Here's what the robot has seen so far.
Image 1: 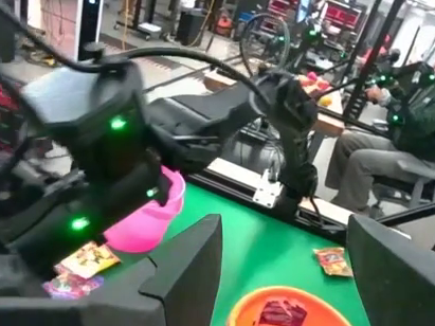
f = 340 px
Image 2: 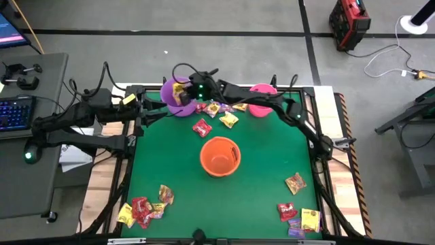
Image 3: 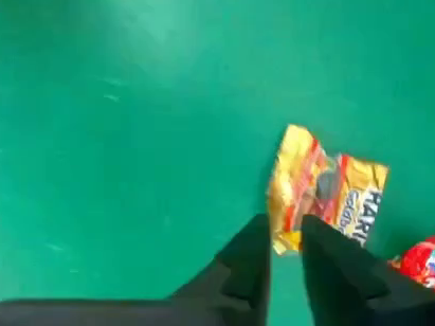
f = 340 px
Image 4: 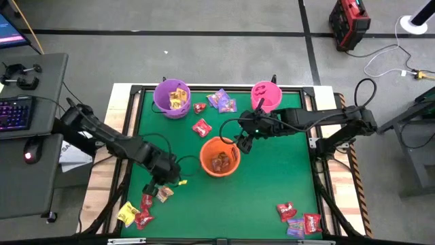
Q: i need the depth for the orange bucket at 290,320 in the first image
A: About 43.6cm
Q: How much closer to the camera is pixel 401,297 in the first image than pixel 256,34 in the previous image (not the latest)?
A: 11.8cm
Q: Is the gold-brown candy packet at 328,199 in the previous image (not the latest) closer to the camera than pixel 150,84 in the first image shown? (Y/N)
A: Y
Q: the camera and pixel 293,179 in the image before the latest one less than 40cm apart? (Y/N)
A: Y
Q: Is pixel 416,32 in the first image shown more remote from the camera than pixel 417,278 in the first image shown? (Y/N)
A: Y
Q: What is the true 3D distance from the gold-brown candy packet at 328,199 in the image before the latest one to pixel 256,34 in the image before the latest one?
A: About 10.0cm
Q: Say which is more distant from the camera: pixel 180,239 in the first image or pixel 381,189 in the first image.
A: Pixel 381,189 in the first image
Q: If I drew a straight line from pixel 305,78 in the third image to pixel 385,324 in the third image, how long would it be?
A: About 16.3cm
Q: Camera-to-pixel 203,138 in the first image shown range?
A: About 32.3cm
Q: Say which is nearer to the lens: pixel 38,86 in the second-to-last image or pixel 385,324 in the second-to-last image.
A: Pixel 385,324 in the second-to-last image
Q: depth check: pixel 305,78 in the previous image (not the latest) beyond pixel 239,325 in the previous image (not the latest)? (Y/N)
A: Y
